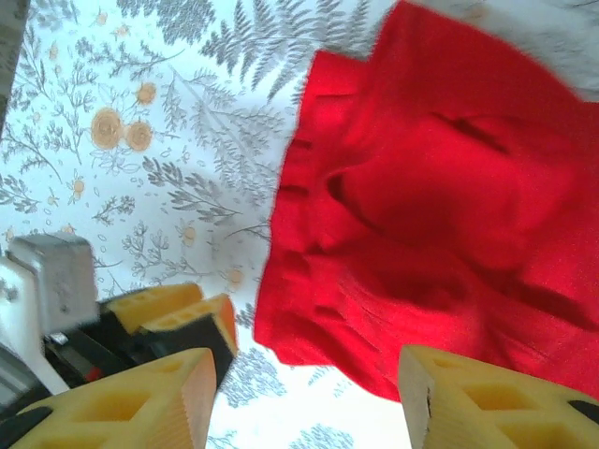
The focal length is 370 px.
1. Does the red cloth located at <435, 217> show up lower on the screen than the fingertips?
no
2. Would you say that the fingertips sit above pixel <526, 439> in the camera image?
yes
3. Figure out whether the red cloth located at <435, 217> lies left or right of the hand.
right
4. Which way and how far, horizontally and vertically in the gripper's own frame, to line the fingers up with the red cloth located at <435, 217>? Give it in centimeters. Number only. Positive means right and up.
8.4, -2.2
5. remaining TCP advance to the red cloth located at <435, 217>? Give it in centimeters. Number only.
14.0
